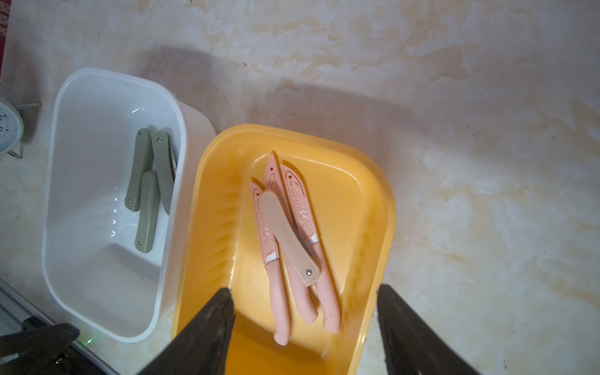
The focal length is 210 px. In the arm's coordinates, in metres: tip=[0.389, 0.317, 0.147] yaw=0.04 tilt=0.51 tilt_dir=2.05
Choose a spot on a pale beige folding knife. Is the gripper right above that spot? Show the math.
Pale beige folding knife: pixel (289, 237)
Going straight down, the gripper lands at: (330, 236)
Offset right in the image ≈ -0.045 m
Offset up in the image ≈ -0.003 m
Image right, in the arm's axes = (cos(yaw), sin(yaw)) = (cos(0.04), sin(0.04)) = (0.999, 0.040)
Image up, in the arm's axes = (-sin(yaw), cos(yaw)) = (-0.040, 0.999)
Move = offset right × image right + offset up × image up = -0.045 × (0.999, 0.040) + (-0.003) × (-0.040, 0.999) = (-0.045, -0.005) m
Goal = tip + move = (0.389, 0.317) + (-0.045, -0.005) = (0.344, 0.312) m
Distance to move = √((-0.045)² + (-0.005)²) = 0.045 m
Lined up (within 0.02 m)? 0.045 ≥ 0.02, so no
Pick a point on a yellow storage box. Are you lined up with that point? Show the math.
Yellow storage box: pixel (354, 207)
Going straight down, the gripper lands at: (330, 236)
Offset right in the image ≈ 0.024 m
Offset up in the image ≈ 0.029 m
Image right, in the arm's axes = (cos(yaw), sin(yaw)) = (cos(0.04), sin(0.04)) = (0.999, 0.040)
Image up, in the arm's axes = (-sin(yaw), cos(yaw)) = (-0.040, 0.999)
Move = offset right × image right + offset up × image up = 0.024 × (0.999, 0.040) + 0.029 × (-0.040, 0.999) = (0.023, 0.030) m
Goal = tip + move = (0.389, 0.317) + (0.023, 0.030) = (0.412, 0.347) m
Distance to move = √(0.023² + 0.030²) = 0.038 m
Lined up (within 0.02 m)? 0.038 ≥ 0.02, so no
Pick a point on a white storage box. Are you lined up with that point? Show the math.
White storage box: pixel (97, 129)
Going straight down, the gripper lands at: (330, 236)
Offset right in the image ≈ -0.277 m
Offset up in the image ≈ 0.112 m
Image right, in the arm's axes = (cos(yaw), sin(yaw)) = (cos(0.04), sin(0.04)) = (0.999, 0.040)
Image up, in the arm's axes = (-sin(yaw), cos(yaw)) = (-0.040, 0.999)
Move = offset right × image right + offset up × image up = -0.277 × (0.999, 0.040) + 0.112 × (-0.040, 0.999) = (-0.281, 0.101) m
Goal = tip + move = (0.389, 0.317) + (-0.281, 0.101) = (0.108, 0.418) m
Distance to move = √((-0.281)² + 0.101²) = 0.299 m
Lined up (within 0.02 m)? 0.299 ≥ 0.02, so no
